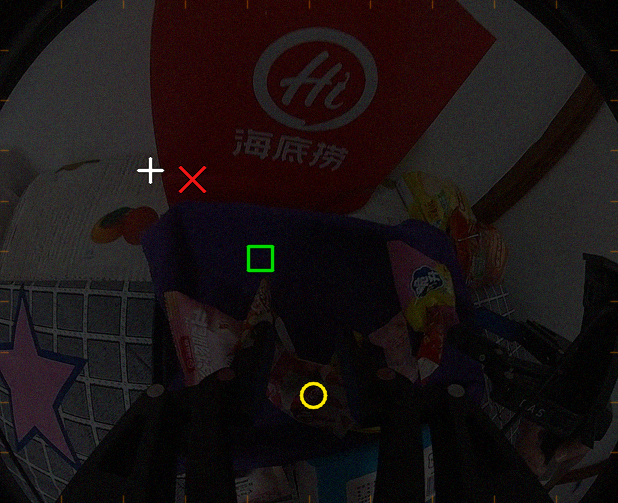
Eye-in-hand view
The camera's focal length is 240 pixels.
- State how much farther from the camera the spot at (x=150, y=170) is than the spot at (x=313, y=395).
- 9.1 cm
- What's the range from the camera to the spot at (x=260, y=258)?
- 21.6 cm
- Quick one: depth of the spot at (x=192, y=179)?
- 18.8 cm
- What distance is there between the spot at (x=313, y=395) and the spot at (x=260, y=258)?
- 12.8 cm
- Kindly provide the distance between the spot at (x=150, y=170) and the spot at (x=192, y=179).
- 10.7 cm
